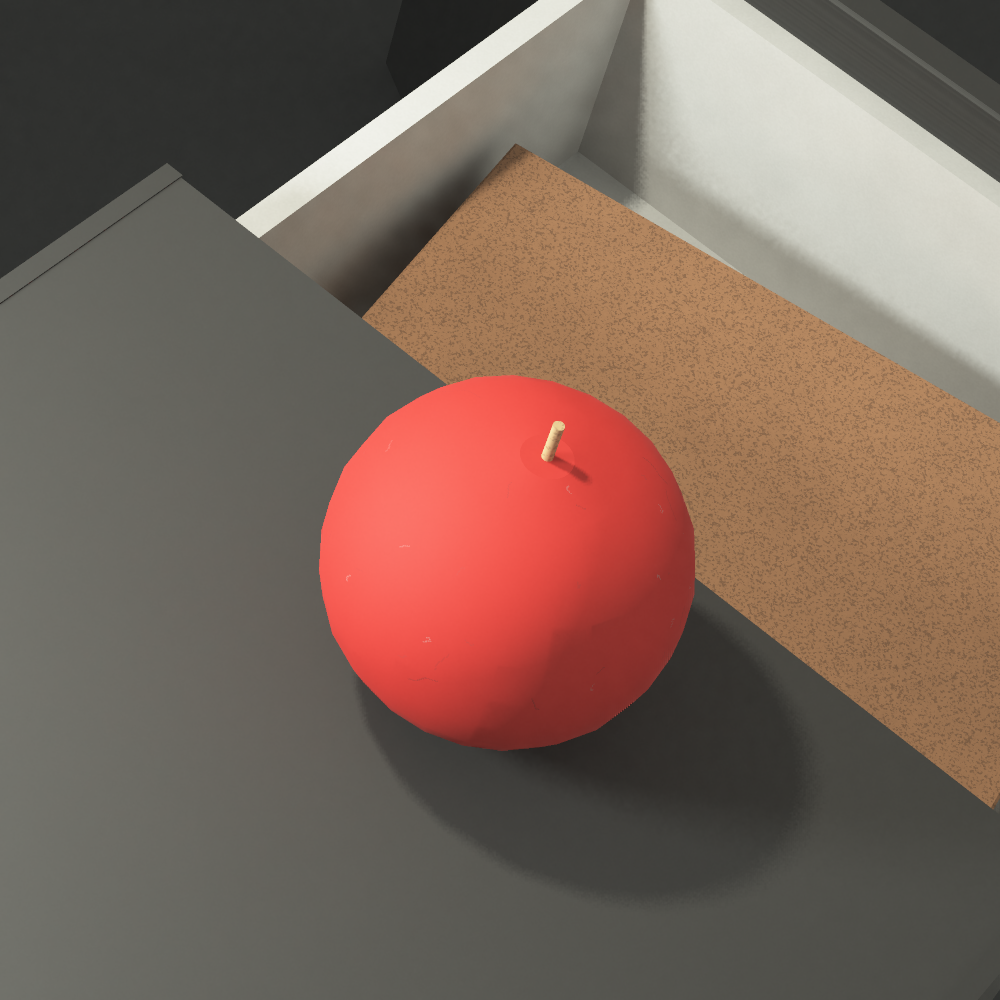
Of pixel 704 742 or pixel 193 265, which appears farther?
pixel 193 265

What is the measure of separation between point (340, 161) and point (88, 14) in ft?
5.408

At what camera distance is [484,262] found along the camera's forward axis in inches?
33.18

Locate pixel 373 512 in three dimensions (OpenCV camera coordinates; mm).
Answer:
(-26, 3, 629)

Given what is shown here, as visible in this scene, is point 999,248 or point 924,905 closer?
point 924,905

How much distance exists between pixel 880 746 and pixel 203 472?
0.164m

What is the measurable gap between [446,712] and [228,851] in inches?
2.14

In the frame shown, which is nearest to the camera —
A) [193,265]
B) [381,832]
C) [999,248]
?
[381,832]

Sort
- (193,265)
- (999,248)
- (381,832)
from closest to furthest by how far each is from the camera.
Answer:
(381,832) → (193,265) → (999,248)

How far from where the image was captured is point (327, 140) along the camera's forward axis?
7.798 feet

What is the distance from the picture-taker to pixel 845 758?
689mm

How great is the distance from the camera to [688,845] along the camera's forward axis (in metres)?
0.666

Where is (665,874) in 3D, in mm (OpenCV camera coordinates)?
(35, 80, 660)

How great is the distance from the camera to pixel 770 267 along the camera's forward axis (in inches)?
36.10

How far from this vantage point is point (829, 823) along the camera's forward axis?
0.678 m

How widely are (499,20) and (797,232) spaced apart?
4.454ft

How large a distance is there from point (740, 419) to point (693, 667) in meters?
0.147

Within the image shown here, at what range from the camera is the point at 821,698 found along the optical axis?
698mm

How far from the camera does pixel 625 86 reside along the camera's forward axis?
914mm

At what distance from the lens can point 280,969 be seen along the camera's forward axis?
0.626 m

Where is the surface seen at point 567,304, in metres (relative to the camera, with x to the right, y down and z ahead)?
(0.018, -0.053, 0.840)

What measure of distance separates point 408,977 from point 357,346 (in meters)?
0.167
